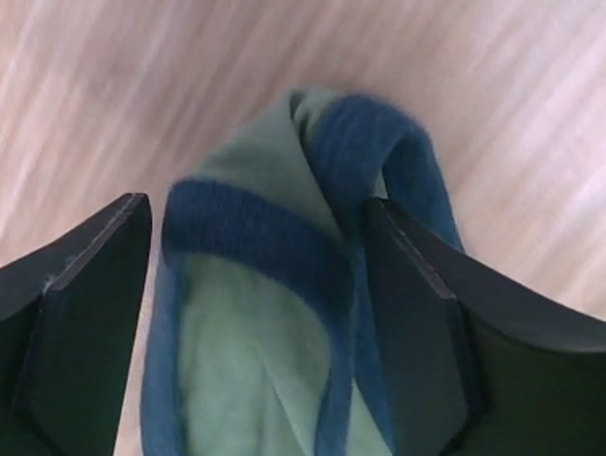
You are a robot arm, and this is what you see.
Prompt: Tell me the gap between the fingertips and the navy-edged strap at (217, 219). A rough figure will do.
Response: 0.01 metres

